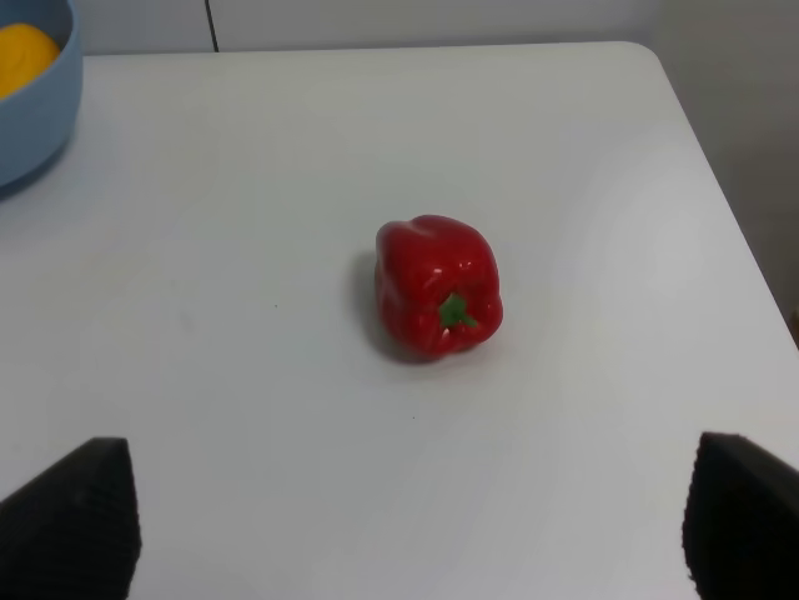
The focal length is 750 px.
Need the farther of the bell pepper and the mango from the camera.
The mango.
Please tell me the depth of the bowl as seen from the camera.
47.8 centimetres.
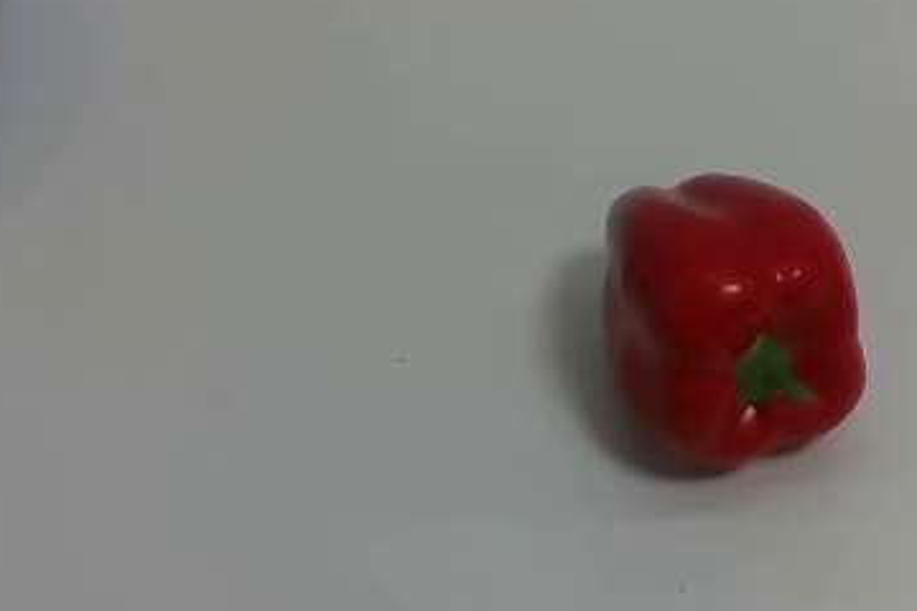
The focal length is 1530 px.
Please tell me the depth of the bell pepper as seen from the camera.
41.8 centimetres.
